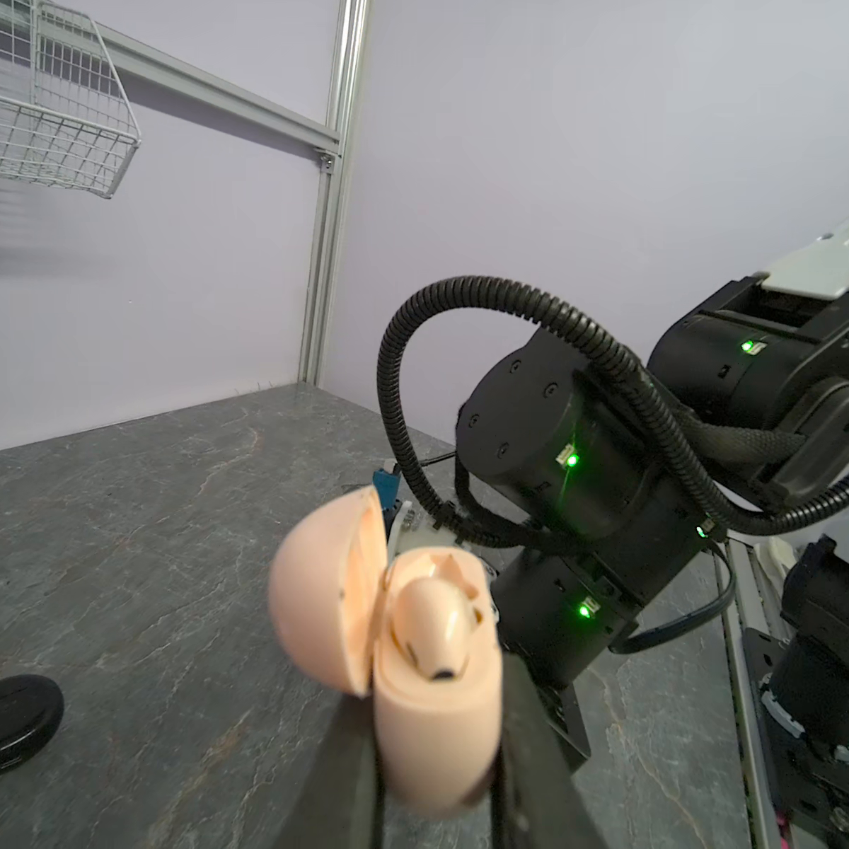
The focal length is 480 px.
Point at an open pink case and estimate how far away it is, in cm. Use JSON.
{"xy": [436, 751], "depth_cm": 6.7}
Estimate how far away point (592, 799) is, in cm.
29.9
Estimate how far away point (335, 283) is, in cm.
88.6
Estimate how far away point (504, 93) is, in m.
0.69
